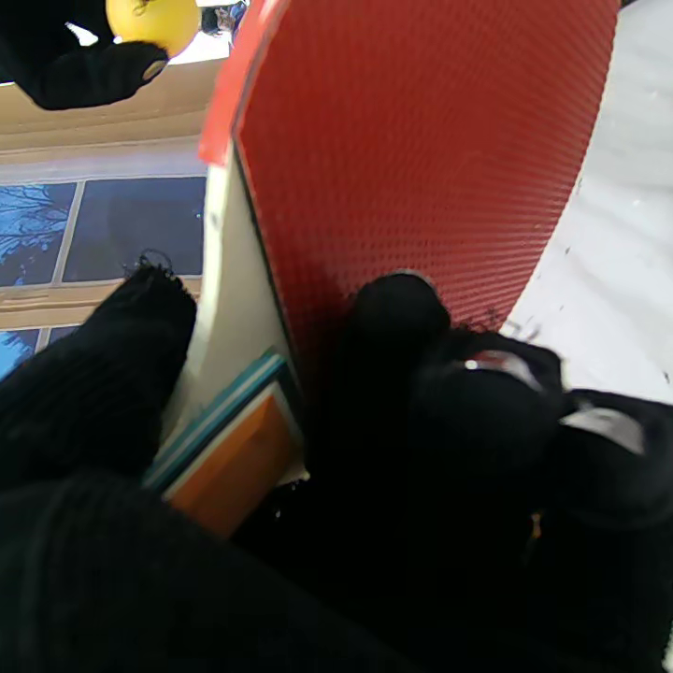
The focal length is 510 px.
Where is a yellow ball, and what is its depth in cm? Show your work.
Position in the image: (149, 29)
Edge pixels: (111, 28), (199, 28)
Size in pixels = 199 − 111 = 88 px
Real size ≈ 3.7 cm
Depth = focal length × real size / size in pixels = 510 × 3.7 / 88 = 21.4 cm
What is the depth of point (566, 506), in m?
0.081
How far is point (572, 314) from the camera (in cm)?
35.1
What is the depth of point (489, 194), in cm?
13.1
